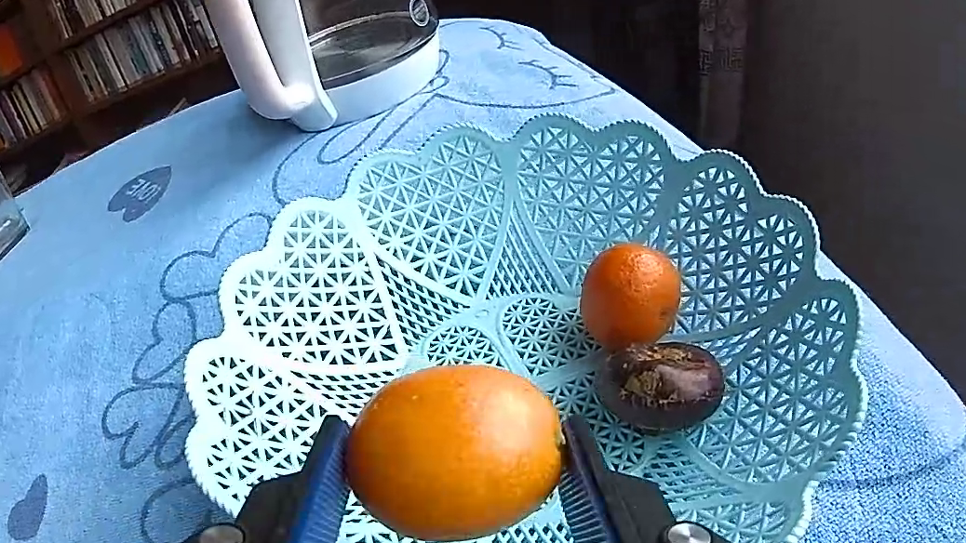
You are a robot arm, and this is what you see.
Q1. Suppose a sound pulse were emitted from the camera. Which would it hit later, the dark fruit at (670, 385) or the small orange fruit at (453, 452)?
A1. the dark fruit

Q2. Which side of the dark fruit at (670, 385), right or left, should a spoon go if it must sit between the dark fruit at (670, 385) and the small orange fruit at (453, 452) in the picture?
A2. left

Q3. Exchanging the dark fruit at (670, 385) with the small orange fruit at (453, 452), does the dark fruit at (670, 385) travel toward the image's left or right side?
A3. left

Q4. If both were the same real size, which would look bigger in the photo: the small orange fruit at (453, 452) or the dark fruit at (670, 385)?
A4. the small orange fruit

